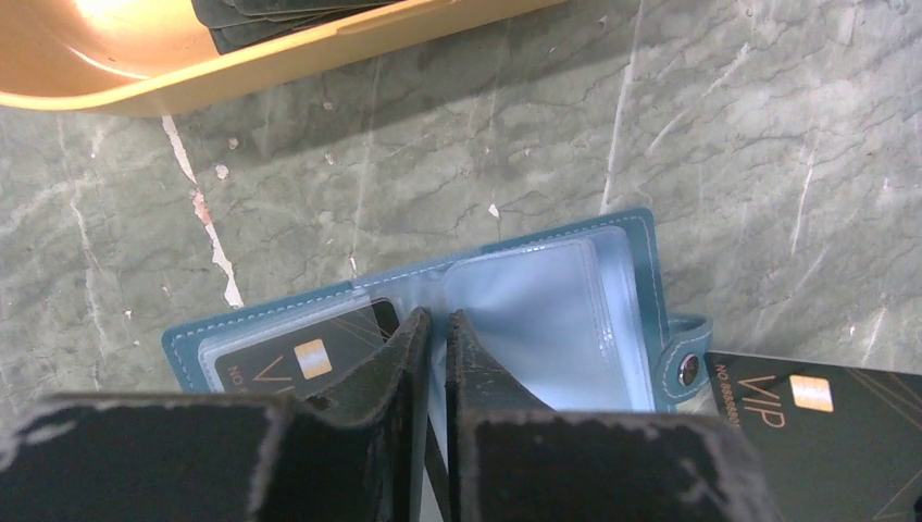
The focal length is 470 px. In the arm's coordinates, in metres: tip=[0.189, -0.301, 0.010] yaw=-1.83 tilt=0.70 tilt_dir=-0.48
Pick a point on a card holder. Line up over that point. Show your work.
Card holder: at (640, 250)
Spot straight below the gripper: (437, 313)
Error right in the image ~ 0.068 m
Error up in the image ~ 0.019 m
Image right, in the arm's axes = (cos(yaw), sin(yaw)) = (cos(-1.83), sin(-1.83)) = (-0.256, -0.967)
Image up, in the arm's axes = (-sin(yaw), cos(yaw)) = (0.967, -0.256)
Move = error right * image right + error up * image up = 0.068 * (-0.256, -0.967) + 0.019 * (0.967, -0.256) = (0.001, -0.071) m
New position = tip + move = (0.189, -0.301) + (0.001, -0.071) = (0.190, -0.372) m
Distance to move = sqrt(0.001**2 + (-0.071)**2) = 0.071 m
Lined up already (within 0.02 m)? 0.071 >= 0.02, so no
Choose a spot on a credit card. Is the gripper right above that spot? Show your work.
Credit card: at (826, 419)
Spot straight below the gripper: (437, 313)
Error right in the image ~ 0.099 m
Error up in the image ~ -0.019 m
Image right, in the arm's axes = (cos(yaw), sin(yaw)) = (cos(-1.83), sin(-1.83)) = (-0.256, -0.967)
Image up, in the arm's axes = (-sin(yaw), cos(yaw)) = (0.967, -0.256)
Move = error right * image right + error up * image up = 0.099 * (-0.256, -0.967) + (-0.019) * (0.967, -0.256) = (-0.044, -0.091) m
New position = tip + move = (0.189, -0.301) + (-0.044, -0.091) = (0.145, -0.392) m
Distance to move = sqrt((-0.044)**2 + (-0.091)**2) = 0.101 m
Lined up (within 0.02 m)? 0.101 >= 0.02, so no
